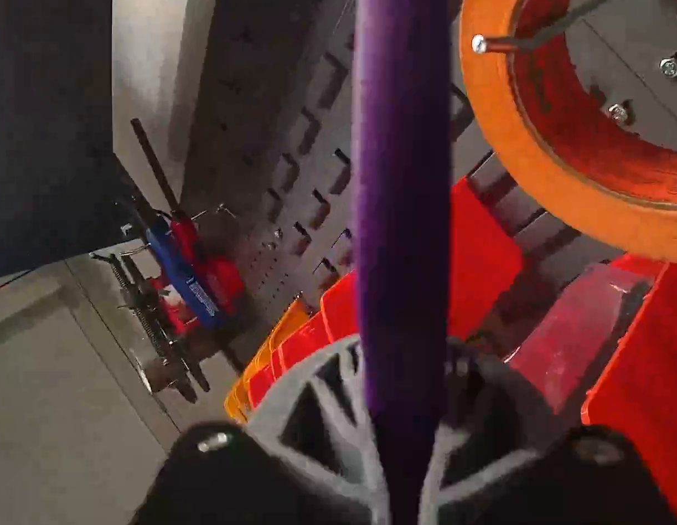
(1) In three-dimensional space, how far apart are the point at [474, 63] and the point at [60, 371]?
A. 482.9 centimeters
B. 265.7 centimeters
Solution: B
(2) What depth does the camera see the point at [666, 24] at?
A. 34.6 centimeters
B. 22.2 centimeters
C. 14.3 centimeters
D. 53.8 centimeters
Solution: B
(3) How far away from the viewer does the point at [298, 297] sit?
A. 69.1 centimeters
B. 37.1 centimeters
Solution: A
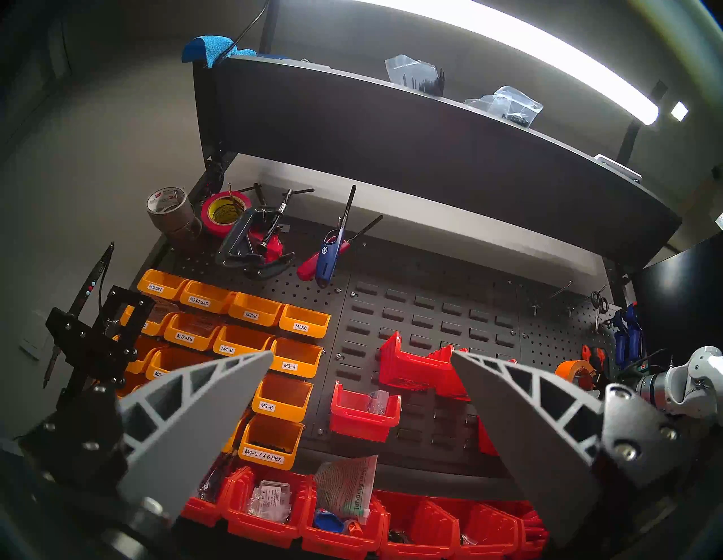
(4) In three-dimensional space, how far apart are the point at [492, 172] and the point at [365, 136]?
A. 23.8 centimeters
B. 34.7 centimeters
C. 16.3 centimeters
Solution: B
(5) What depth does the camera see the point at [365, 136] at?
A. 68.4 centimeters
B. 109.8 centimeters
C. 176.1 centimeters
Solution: A
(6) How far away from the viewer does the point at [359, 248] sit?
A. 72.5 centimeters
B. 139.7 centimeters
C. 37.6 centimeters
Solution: A
